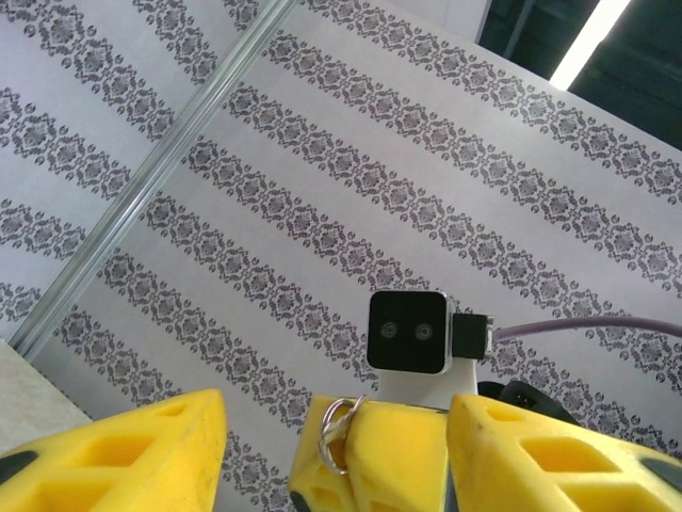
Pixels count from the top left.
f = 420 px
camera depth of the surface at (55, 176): 646 mm
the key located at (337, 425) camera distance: 124 mm
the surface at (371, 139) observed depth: 777 mm
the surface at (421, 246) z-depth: 734 mm
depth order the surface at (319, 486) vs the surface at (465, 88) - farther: the surface at (465, 88)
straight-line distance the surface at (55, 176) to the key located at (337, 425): 702 mm
